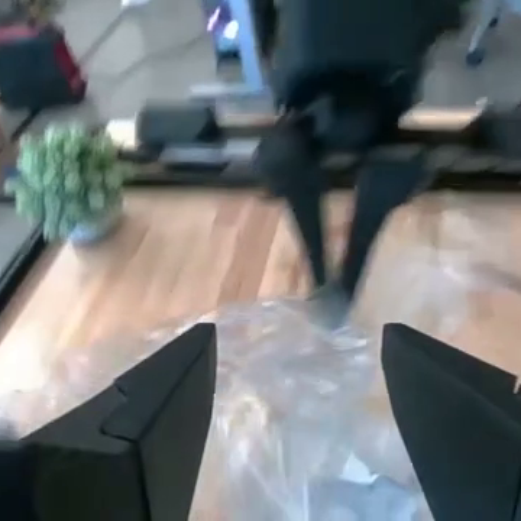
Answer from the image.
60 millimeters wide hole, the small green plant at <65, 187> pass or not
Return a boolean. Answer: false
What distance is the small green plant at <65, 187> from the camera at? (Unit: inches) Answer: 21.4
